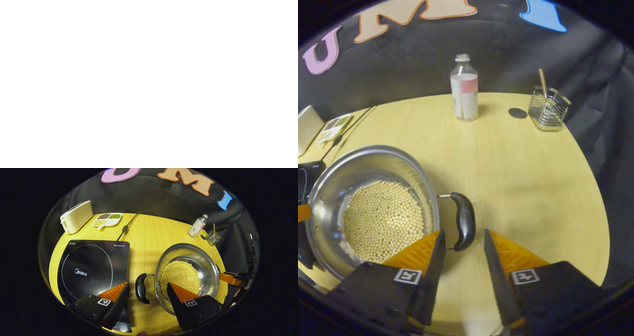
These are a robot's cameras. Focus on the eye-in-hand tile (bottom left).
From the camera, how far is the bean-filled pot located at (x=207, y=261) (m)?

0.217 meters

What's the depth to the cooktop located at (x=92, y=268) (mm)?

149 millimeters

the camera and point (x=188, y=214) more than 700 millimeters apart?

no

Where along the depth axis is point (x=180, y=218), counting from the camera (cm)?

47.1 centimeters

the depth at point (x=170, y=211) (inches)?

16.6 inches

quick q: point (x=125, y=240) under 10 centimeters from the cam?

no

